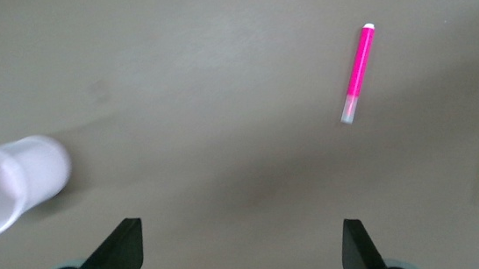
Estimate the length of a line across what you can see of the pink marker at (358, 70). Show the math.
Real size ≈ 13.4 cm
Edges: (346, 123), (370, 23)
Size in pixels = √((370 − 346)² + (123 − 23)²) = 103 px
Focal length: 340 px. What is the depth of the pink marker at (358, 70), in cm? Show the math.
Depth = focal length × real size / size in pixels = 340 × 13.4 / 103 = 44.2 cm
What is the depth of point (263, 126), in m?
0.443
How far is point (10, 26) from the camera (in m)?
0.414
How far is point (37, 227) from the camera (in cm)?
42.8
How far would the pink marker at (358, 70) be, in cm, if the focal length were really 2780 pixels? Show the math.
Depth = focal length × real size / size in pixels = 2780 × 13.4 / 103 = 361.7 cm
